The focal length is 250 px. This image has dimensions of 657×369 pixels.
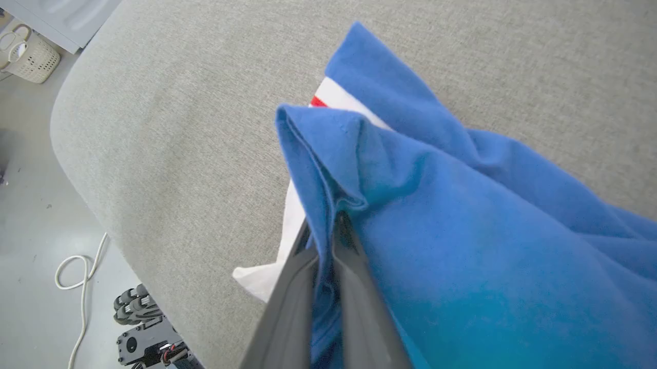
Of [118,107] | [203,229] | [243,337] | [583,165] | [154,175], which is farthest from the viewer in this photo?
[118,107]

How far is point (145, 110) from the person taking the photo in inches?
9.27

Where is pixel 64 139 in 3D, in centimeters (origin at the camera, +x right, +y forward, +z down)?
(-29.8, 27.7, -5.1)

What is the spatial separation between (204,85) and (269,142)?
0.090m

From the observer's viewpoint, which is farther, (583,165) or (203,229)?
(203,229)

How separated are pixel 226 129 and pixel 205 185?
0.045m

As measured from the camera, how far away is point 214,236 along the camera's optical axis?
17.5cm

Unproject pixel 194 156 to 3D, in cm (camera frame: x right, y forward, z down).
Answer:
(-10.3, 19.7, -2.2)

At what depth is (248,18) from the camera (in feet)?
0.715

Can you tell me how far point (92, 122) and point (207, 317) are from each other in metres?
0.251

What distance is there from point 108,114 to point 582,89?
0.383 meters

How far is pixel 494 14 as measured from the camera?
0.504 ft

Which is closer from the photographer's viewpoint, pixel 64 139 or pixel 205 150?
pixel 205 150

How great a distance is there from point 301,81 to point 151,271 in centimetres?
18.1

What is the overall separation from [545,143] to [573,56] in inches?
2.29

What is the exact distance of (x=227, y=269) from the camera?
0.543ft

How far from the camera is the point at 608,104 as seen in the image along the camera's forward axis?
0.120 metres

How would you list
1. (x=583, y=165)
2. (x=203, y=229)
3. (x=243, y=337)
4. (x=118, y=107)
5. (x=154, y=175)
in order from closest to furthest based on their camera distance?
1. (x=583, y=165)
2. (x=243, y=337)
3. (x=203, y=229)
4. (x=154, y=175)
5. (x=118, y=107)

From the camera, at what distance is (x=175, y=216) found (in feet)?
0.633

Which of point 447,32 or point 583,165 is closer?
point 583,165

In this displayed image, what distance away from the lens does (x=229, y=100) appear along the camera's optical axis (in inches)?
7.72

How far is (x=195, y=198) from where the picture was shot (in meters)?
0.188

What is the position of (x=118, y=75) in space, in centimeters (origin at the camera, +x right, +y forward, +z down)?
(-22.5, 26.7, -11.8)
